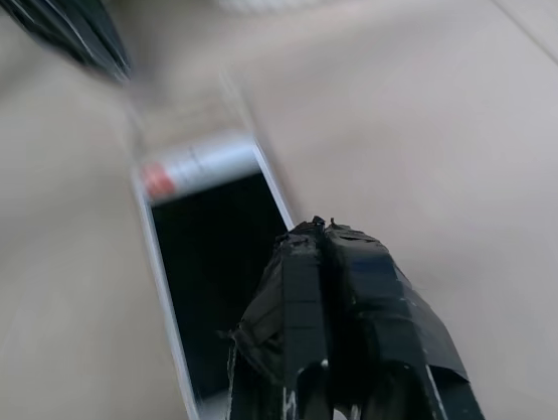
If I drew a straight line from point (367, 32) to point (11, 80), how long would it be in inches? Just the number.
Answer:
7.6
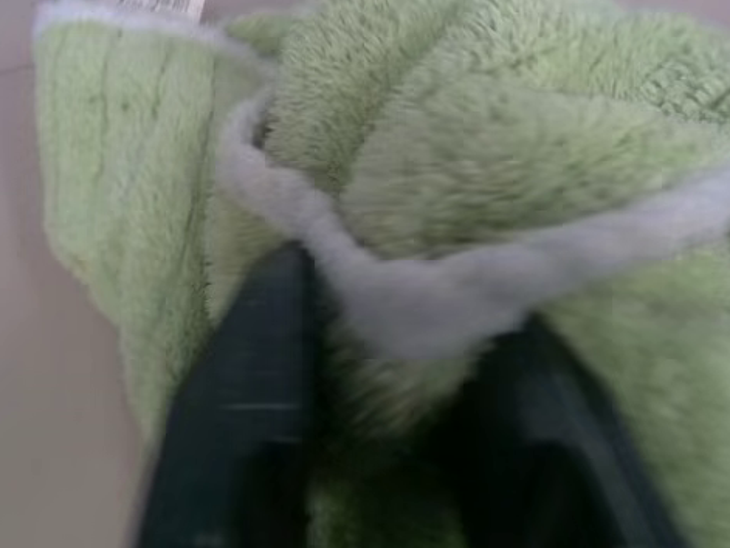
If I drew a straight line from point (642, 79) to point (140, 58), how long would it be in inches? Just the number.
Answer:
4.0
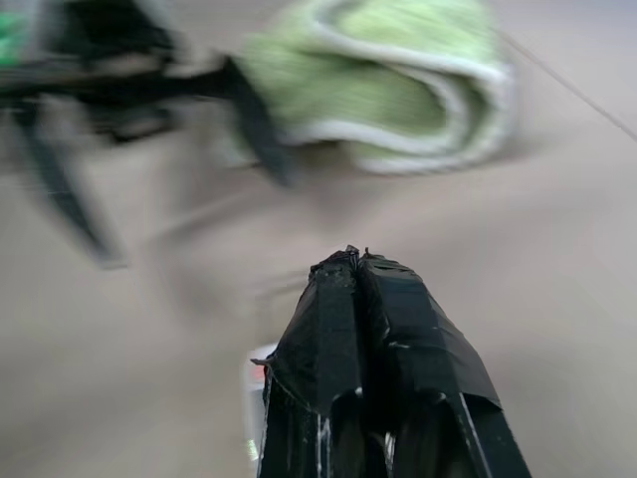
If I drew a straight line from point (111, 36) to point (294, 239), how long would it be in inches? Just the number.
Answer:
4.6
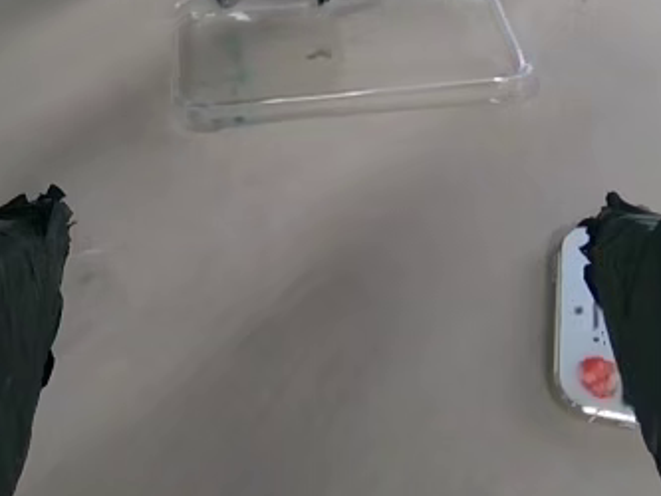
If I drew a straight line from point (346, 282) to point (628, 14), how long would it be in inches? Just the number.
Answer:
5.9
